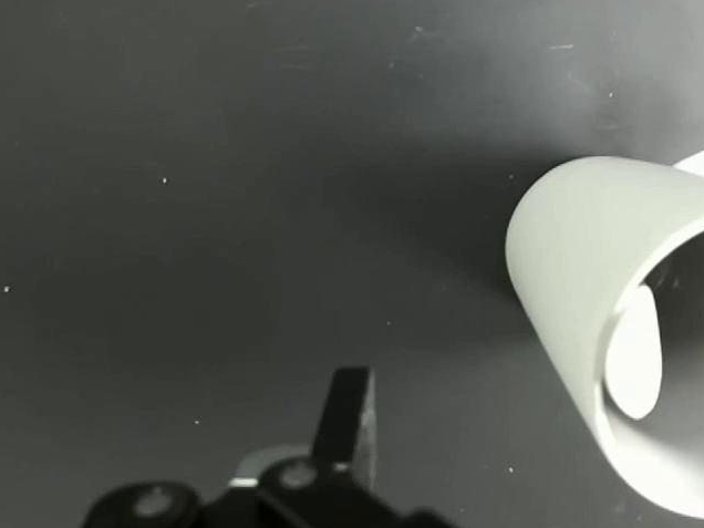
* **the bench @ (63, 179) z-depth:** 29.9 cm
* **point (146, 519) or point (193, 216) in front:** Point (146, 519)
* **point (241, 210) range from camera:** 30.4 cm
